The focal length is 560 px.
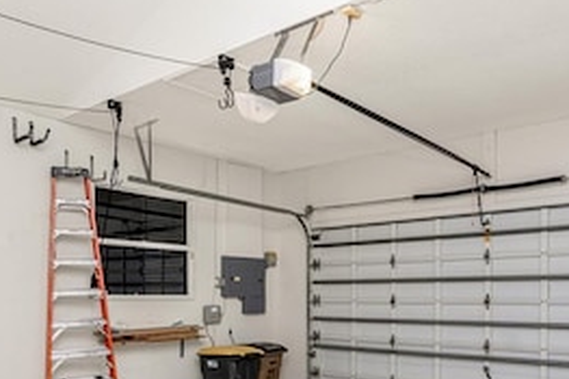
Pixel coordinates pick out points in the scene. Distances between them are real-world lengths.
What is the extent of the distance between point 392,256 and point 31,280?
4.05m

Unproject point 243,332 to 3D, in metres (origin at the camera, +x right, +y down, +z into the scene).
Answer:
(-0.55, 2.00, 7.49)

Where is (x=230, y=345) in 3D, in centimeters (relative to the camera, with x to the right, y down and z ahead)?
(-69, 207, 708)

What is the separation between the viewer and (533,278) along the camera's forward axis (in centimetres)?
559

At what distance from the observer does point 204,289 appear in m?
7.09

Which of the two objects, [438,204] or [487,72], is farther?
[438,204]

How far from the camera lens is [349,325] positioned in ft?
23.3

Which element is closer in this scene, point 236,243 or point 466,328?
point 466,328

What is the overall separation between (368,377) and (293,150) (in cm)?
301

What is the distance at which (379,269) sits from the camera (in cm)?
694

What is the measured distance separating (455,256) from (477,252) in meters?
0.27

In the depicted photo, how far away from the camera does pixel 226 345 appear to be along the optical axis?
23.2 feet

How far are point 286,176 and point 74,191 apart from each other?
314 cm

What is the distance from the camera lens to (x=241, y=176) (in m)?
7.91

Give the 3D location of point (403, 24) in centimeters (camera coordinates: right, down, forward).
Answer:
(79, -103, 386)

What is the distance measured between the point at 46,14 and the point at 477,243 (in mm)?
4615

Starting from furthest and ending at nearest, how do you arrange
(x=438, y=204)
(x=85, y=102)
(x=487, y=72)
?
(x=438, y=204) > (x=85, y=102) > (x=487, y=72)

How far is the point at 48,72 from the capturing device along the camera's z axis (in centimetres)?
528

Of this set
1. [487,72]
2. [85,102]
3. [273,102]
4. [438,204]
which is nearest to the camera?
[273,102]

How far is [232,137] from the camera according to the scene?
651 centimetres

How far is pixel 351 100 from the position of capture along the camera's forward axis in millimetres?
5232

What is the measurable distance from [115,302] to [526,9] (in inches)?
190

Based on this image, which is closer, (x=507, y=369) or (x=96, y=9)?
(x=96, y=9)
